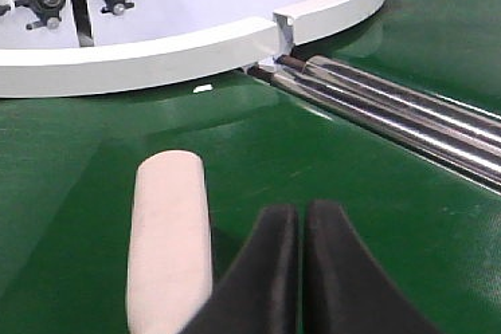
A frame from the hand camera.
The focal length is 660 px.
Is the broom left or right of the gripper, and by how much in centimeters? 5.8 left
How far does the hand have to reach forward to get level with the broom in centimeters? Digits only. 16.1
